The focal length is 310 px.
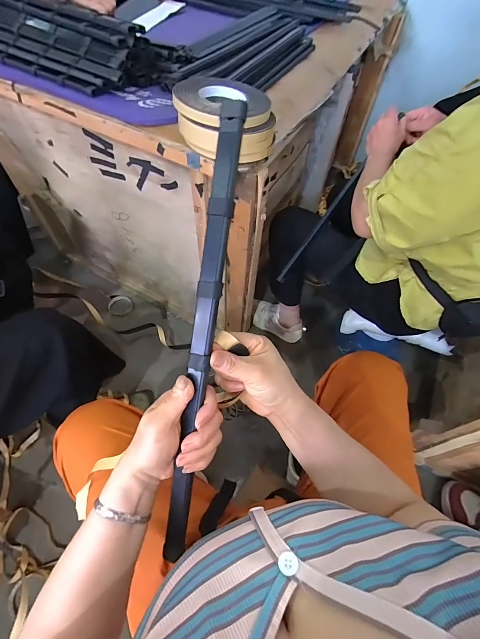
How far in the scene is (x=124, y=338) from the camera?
1030 millimetres

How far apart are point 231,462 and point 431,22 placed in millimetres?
1624

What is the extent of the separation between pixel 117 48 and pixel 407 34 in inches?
47.18

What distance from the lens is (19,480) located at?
802 mm

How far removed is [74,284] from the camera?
46.58 inches

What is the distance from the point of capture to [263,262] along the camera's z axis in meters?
1.099

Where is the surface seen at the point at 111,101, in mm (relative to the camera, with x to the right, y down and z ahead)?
(-240, -406, 584)

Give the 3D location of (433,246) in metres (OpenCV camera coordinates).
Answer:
(0.321, -0.122, 0.520)

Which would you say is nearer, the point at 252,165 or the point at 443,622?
the point at 443,622

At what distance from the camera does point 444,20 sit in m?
1.067

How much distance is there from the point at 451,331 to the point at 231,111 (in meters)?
0.649

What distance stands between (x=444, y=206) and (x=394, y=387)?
303 millimetres

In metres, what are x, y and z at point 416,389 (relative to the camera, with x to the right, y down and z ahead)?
(0.577, 0.230, 1.022)

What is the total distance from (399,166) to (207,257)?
1.370 ft

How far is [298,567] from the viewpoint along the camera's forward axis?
9.11 inches

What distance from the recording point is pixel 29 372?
1.765ft

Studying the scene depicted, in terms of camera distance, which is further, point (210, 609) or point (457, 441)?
point (457, 441)

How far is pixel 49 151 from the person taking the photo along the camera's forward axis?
2.603 feet

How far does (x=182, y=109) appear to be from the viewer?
506 millimetres

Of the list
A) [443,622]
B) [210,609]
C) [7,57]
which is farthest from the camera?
[7,57]

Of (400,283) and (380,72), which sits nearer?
(400,283)

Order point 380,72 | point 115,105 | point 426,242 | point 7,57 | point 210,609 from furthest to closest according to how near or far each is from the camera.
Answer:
1. point 380,72
2. point 7,57
3. point 115,105
4. point 426,242
5. point 210,609

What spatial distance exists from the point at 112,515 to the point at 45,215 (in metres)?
1.080
